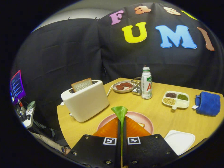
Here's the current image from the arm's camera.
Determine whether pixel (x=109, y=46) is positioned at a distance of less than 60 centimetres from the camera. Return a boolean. false
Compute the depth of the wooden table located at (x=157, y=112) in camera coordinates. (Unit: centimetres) Around 28.1 centimetres.
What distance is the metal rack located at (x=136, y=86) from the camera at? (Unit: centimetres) The camera is 46.8 centimetres from the metal rack located at (x=136, y=86).
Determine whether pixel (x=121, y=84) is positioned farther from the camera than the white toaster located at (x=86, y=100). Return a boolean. true
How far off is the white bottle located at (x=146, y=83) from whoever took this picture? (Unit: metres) Maybe 0.366 metres.
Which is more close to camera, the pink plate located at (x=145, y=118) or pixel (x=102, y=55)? The nearer one is the pink plate located at (x=145, y=118).
